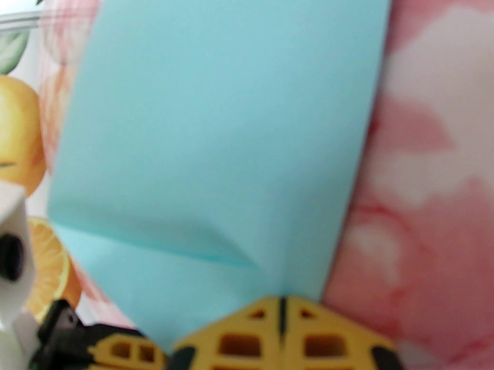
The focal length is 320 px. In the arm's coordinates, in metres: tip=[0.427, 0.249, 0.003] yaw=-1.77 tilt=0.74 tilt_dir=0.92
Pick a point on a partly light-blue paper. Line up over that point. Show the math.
Partly light-blue paper: pixel (214, 132)
Spot straight below the gripper: (301, 313)
Error right in the picture: about -0.020 m
Error up in the picture: about 0.057 m
Picture right, in the arm's axes = (cos(yaw), sin(yaw)) = (cos(-1.77), sin(-1.77)) = (-0.198, -0.980)
Picture up, in the arm's axes = (-sin(yaw), cos(yaw)) = (0.980, -0.198)
Move = error right * picture right + error up * picture up = -0.020 * (-0.198, -0.980) + 0.057 * (0.980, -0.198) = (0.060, 0.008) m
New position = tip + move = (0.427, 0.249) + (0.060, 0.008) = (0.487, 0.257) m
Length of the move = sqrt(0.060^2 + 0.008^2) = 0.061 m
Lined up to begin with (within 0.02 m)? 0.061 >= 0.02, so no
